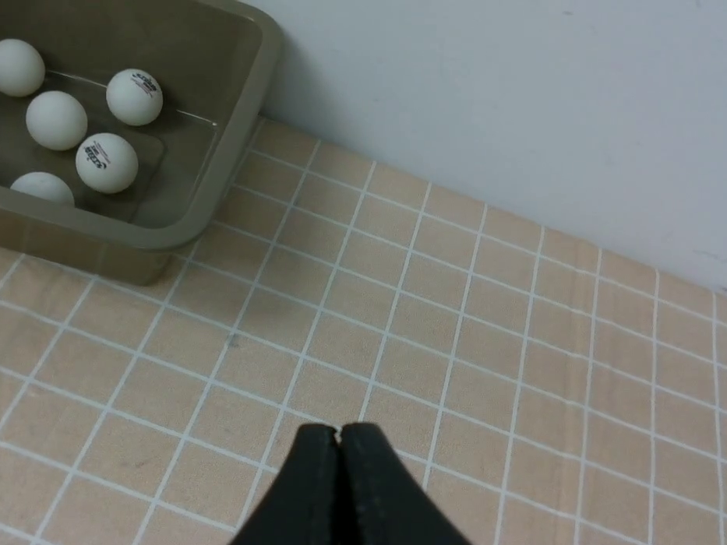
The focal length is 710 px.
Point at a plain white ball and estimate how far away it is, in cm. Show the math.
Location: (54, 114)
Edge pixels: (26, 120), (86, 120)
Size in the image = 86 - 26 = 60 px
Real size ≈ 3.9 cm
Depth = focal length · real size / size in the image = 710 · 3.9 / 60 = 46.1 cm
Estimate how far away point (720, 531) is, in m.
0.446
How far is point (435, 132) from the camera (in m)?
0.534
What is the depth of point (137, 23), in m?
0.506
